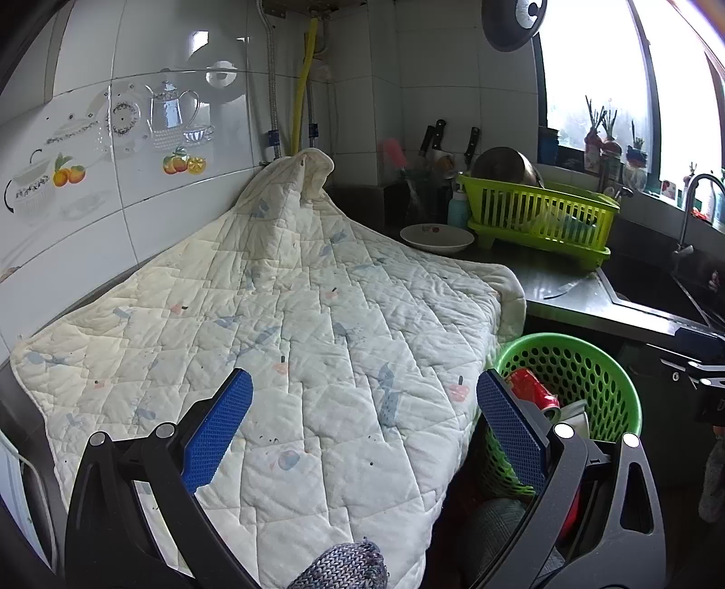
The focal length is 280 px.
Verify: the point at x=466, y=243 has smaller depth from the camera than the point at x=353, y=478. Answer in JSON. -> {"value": false}
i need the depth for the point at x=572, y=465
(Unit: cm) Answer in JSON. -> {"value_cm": 4.7}
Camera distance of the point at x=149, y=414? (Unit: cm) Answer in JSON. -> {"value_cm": 24.3}
